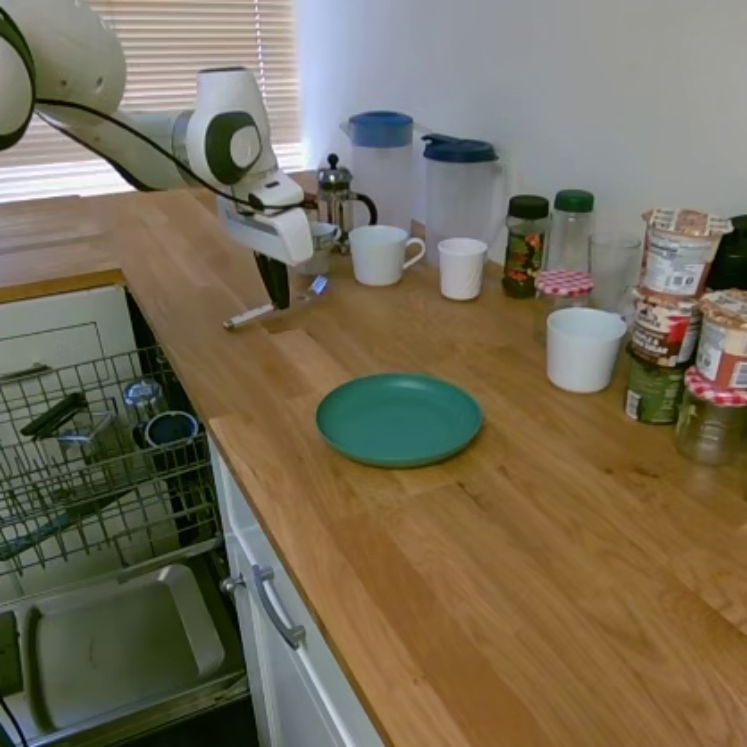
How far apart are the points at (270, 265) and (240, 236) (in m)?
0.07
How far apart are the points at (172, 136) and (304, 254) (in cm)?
22.6
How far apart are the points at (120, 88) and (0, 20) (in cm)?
17.9
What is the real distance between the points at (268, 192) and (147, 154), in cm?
15.9
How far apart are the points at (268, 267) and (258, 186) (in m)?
0.14
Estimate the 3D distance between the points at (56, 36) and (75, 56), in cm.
2.4
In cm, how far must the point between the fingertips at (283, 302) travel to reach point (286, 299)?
1.4
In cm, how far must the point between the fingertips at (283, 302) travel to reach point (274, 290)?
3.1
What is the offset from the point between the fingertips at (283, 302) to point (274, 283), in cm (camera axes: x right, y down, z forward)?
-0.8, -2.4, -3.8
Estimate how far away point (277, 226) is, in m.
0.94
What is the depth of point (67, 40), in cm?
59.1
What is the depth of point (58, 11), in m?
0.58
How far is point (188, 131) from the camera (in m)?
0.83
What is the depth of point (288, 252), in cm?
96.4
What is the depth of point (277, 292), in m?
1.07
